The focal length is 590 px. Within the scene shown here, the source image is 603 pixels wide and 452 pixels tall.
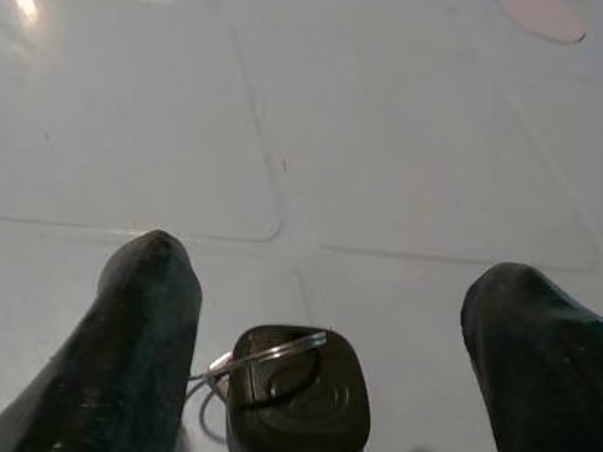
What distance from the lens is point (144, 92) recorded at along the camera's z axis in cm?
19.2

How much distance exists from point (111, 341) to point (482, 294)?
60 millimetres

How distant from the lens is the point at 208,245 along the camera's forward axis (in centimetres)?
16.1

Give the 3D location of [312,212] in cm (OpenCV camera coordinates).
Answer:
(0.3, -0.4, 17.8)

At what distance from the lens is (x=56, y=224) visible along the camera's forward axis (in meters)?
0.153

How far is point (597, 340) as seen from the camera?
0.072m

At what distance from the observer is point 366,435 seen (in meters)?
0.130

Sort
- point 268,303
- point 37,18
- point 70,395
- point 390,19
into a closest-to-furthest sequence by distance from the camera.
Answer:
point 70,395
point 268,303
point 37,18
point 390,19

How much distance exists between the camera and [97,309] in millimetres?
76

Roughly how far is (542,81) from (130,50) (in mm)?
175

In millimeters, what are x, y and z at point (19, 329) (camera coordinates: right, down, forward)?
(-65, 24, 132)

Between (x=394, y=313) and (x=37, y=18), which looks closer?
(x=394, y=313)

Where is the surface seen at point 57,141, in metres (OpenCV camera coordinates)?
(-0.070, -0.024, 0.170)

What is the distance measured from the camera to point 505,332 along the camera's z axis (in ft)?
0.288

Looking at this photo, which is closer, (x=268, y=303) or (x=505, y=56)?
(x=268, y=303)

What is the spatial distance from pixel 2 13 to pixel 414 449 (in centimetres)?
18.7

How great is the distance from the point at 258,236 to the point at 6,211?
6.6cm

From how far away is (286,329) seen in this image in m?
0.142

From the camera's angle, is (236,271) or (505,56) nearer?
(236,271)

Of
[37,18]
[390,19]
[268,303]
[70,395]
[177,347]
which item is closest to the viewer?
[70,395]

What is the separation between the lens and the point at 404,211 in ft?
0.621
